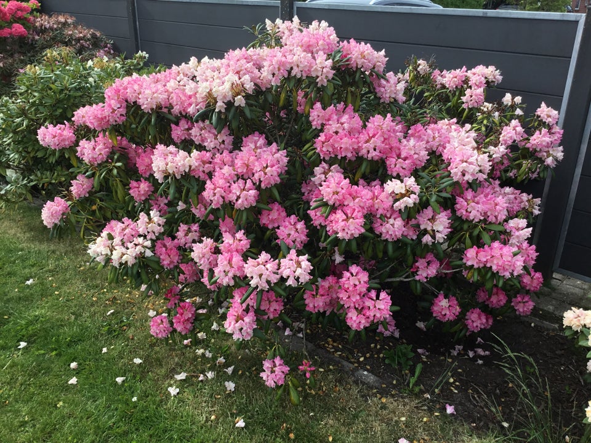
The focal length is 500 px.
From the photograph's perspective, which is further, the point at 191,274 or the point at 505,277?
the point at 191,274

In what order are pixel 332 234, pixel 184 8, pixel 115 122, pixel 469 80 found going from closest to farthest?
pixel 332 234 < pixel 115 122 < pixel 469 80 < pixel 184 8

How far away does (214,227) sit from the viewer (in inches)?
111

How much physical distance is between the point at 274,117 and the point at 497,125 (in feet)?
5.09

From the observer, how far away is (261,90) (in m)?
2.52

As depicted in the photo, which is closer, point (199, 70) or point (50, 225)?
point (199, 70)

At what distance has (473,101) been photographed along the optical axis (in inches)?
135

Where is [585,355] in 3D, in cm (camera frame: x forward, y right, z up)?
(285, 166, -77)

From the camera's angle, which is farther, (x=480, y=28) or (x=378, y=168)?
(x=480, y=28)

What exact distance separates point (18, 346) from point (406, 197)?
2439 millimetres

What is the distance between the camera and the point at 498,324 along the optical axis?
3.18 m

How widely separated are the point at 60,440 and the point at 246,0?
15.0 feet

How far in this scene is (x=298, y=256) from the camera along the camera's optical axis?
2.43 m

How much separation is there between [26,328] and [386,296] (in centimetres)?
228

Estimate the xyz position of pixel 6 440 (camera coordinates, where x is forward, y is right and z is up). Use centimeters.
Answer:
(236, -137, -104)

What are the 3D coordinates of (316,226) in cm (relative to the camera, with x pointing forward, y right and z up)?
(253, 11, -3)

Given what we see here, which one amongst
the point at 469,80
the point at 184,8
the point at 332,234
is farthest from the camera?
the point at 184,8

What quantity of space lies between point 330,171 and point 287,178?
0.28 m

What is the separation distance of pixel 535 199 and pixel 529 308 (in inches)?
30.6

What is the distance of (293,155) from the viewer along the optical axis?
8.80 ft

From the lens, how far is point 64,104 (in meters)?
3.95

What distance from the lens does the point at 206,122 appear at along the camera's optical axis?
2.54 metres

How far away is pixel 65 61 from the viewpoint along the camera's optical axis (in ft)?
16.2
